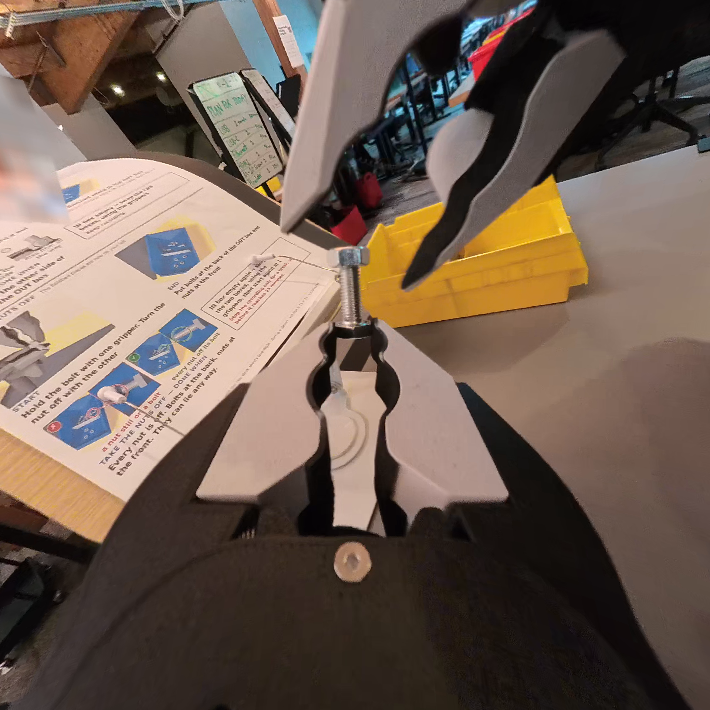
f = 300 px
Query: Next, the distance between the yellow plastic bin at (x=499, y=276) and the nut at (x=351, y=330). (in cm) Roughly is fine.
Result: 32 cm
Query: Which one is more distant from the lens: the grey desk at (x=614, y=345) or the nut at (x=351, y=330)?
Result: The grey desk
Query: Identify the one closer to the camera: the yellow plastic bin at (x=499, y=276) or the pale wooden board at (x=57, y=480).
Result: The pale wooden board
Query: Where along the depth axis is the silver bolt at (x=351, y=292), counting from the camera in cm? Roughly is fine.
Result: 13 cm
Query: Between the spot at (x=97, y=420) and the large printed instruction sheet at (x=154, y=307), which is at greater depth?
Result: The large printed instruction sheet at (x=154, y=307)
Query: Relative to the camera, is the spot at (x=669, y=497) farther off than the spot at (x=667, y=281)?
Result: No
